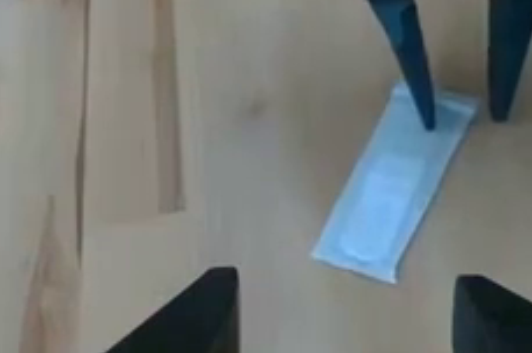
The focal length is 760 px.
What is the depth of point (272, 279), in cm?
27.7
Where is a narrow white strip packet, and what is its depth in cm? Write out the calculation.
Location: (396, 179)
Edge pixels: (359, 162), (433, 197)
Span in the image = √((433 − 359)² + (197 − 162)²) = 82 px
Real span ≈ 3.2 cm
Depth = focal length × real span ÷ span in the image = 760 × 3.2 ÷ 82 = 29.7 cm
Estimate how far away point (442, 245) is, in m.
0.272
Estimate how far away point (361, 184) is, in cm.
29.3
